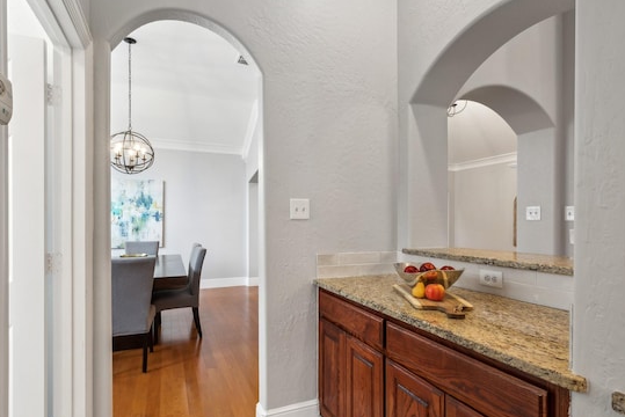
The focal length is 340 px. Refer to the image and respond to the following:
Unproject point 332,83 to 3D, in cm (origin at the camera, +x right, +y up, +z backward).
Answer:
(12, 78, -216)

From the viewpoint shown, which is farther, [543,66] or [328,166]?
[543,66]

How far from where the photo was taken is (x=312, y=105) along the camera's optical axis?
2105mm

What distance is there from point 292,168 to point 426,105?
3.25ft

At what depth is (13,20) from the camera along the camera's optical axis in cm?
143

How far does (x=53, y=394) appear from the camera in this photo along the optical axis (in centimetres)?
150

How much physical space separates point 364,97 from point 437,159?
630mm

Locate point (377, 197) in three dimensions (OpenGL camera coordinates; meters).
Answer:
(0.43, 0.07, -2.26)

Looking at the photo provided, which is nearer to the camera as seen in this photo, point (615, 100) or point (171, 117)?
point (615, 100)

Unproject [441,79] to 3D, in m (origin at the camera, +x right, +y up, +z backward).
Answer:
(0.79, 0.79, -2.13)

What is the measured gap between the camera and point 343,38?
7.26 ft

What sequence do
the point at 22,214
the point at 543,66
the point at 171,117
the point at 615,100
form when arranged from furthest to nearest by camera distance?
the point at 171,117 → the point at 543,66 → the point at 22,214 → the point at 615,100

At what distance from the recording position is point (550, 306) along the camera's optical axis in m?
1.39

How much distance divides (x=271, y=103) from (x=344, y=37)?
0.69 meters

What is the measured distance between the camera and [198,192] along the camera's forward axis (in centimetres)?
624

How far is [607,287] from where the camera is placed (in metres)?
0.74

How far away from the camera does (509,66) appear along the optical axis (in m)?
2.72

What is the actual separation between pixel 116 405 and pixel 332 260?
1.75m

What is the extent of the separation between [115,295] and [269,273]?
4.83 feet

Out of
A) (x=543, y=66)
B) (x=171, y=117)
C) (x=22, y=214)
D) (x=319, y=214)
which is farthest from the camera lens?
(x=171, y=117)

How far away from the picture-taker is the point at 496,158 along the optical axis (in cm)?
636

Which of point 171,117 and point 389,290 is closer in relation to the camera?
point 389,290

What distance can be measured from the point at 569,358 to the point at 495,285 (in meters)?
0.85
